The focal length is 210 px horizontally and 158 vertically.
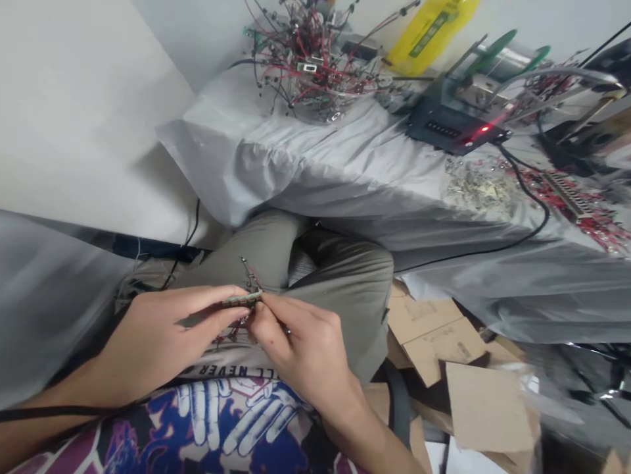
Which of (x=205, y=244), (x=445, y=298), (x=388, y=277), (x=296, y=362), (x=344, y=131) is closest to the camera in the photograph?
(x=296, y=362)

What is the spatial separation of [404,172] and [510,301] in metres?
0.920

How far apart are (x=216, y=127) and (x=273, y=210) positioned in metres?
0.352

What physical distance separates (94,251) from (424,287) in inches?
43.25

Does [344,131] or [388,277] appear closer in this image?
[344,131]

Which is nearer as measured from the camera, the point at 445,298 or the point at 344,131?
the point at 344,131

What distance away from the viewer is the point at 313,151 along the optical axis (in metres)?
0.293

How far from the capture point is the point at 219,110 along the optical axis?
0.865ft

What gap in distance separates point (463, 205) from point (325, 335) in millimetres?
329

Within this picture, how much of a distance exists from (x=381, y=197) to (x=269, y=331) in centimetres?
30.0

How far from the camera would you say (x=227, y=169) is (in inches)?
11.70

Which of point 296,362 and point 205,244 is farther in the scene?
point 205,244

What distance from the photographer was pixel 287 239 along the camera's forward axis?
564 mm

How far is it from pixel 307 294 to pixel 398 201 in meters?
0.284

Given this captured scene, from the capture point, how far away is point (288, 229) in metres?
0.578

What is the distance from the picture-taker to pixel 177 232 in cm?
53.7

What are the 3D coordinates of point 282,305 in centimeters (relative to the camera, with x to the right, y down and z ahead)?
(-3.2, 8.7, 19.9)

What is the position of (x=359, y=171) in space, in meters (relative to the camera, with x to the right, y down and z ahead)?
(0.058, -0.122, 0.310)

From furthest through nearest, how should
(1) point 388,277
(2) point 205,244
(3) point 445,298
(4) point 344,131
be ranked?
1. (3) point 445,298
2. (2) point 205,244
3. (1) point 388,277
4. (4) point 344,131

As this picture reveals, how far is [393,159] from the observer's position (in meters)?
0.357

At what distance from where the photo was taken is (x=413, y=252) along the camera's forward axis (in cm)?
73.7

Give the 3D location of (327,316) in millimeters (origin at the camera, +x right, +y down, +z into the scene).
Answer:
(10, 98, 201)

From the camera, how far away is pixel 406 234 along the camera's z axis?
1.801 ft
